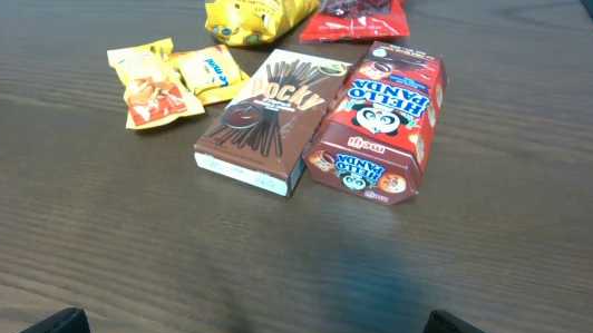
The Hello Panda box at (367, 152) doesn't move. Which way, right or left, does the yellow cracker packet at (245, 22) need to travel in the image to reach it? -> Right
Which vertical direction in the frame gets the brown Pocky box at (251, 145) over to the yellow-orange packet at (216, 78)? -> Up
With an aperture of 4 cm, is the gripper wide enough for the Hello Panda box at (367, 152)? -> No
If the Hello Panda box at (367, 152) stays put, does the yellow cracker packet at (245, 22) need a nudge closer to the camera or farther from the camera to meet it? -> Closer
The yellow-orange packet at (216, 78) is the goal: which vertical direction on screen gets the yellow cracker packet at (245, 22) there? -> Down
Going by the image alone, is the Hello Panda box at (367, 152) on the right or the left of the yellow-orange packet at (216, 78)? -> Right
